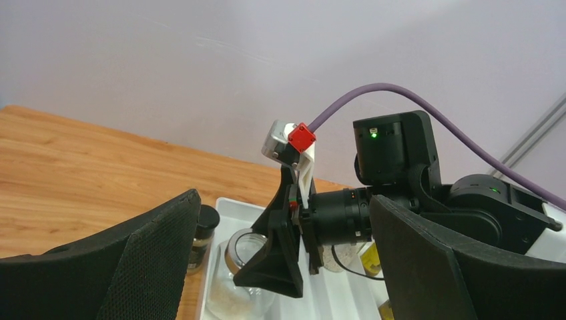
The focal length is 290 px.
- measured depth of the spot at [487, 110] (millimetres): 715
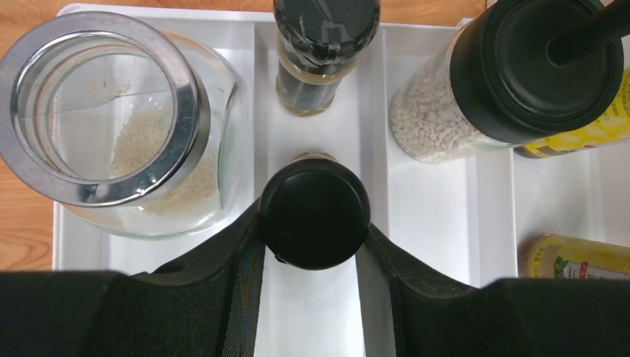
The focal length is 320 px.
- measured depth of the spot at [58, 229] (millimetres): 168
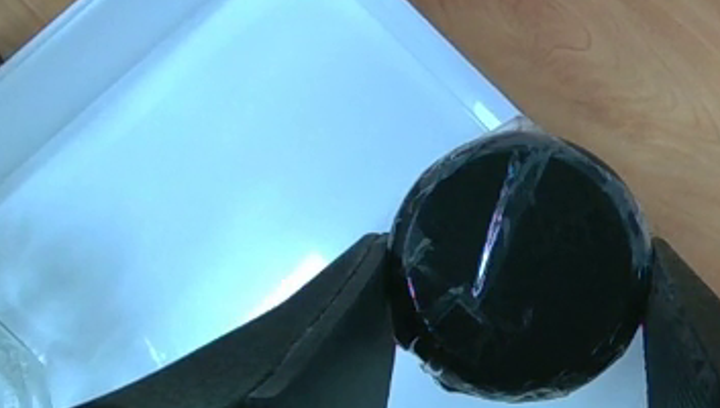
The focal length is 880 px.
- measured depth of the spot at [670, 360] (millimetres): 99
